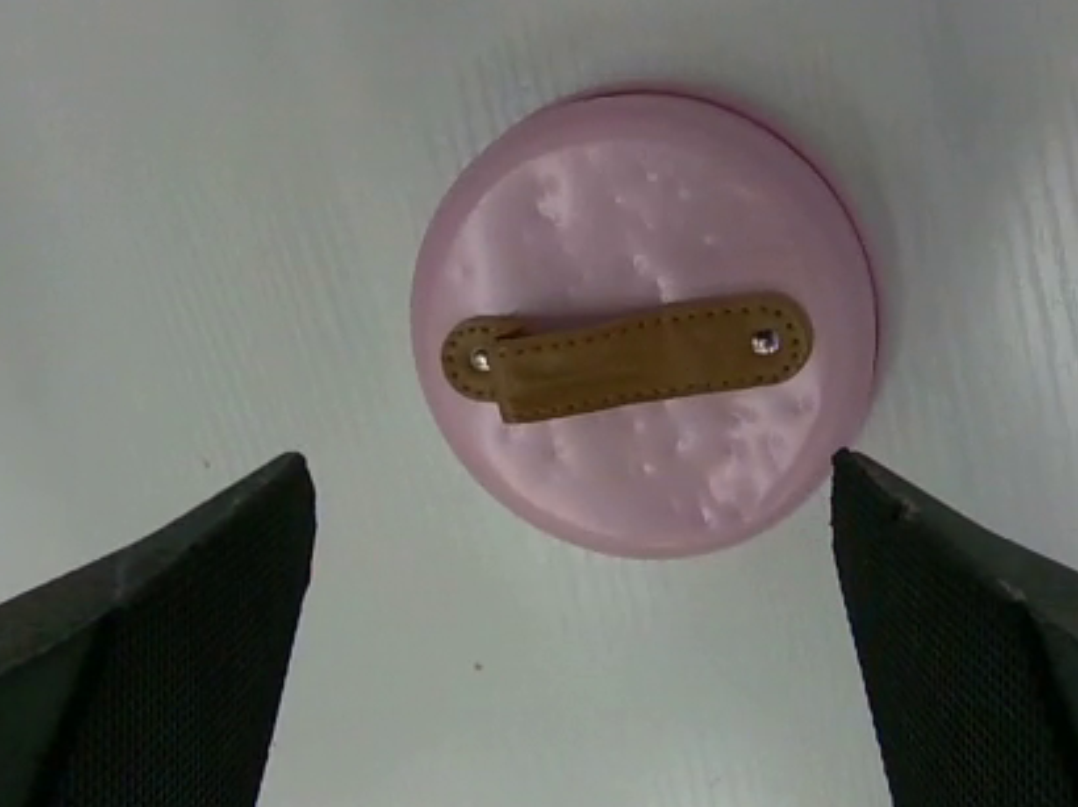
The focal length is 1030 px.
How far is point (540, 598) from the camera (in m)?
0.275
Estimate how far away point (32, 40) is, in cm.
27.7
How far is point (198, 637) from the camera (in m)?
0.103
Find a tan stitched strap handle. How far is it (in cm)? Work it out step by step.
Position in the image: (750, 340)
Opposite edges: (446, 374), (810, 343)
Size in the image = √((810 − 446)² + (374 − 343)²) = 365 px
Actual size ≈ 8.1 cm
Distance = focal length × actual size ÷ size in the image = 1030 × 8.1 ÷ 365 = 22.9 cm
